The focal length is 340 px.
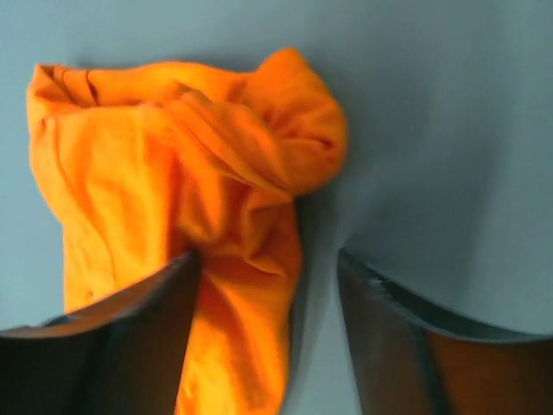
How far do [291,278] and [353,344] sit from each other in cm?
3.5

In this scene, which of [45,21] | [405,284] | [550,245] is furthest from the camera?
[45,21]

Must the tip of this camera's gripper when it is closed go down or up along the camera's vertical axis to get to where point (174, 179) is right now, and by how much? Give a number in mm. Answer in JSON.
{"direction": "up", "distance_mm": 32}

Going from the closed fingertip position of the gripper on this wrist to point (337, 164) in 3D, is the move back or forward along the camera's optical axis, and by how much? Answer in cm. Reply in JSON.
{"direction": "back", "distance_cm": 2.5}

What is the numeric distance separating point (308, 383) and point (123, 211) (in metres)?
0.121

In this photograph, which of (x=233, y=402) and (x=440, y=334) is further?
(x=233, y=402)

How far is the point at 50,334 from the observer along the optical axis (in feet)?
0.194

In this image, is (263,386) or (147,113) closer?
(147,113)

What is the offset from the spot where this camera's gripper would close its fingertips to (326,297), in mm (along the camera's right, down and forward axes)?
(26, 20, 5)

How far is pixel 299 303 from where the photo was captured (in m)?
0.161

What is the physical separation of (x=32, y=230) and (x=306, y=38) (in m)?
0.284

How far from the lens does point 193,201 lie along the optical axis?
5.09 inches

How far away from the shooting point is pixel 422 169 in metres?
0.124

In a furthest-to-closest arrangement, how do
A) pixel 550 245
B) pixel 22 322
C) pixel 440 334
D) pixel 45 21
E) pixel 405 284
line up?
pixel 22 322 > pixel 45 21 > pixel 405 284 > pixel 550 245 > pixel 440 334

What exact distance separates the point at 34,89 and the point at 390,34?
189 mm

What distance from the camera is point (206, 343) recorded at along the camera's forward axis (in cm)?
14.6

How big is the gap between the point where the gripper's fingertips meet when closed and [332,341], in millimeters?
51

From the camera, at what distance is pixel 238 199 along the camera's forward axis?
5.02 inches

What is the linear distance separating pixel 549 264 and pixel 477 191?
32 millimetres

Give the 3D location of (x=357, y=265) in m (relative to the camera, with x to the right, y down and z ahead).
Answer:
(0.029, 0.020, 0.122)

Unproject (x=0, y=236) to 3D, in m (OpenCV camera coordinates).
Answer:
(-0.267, 0.025, 0.324)

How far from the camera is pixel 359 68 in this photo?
0.422 feet

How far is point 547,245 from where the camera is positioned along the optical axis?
4.29 inches

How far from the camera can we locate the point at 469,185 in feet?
0.384

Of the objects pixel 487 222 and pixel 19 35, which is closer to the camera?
pixel 487 222

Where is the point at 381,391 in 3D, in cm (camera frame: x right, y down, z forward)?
(2.8, 4.8, 8.9)

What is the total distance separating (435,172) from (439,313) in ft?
0.193
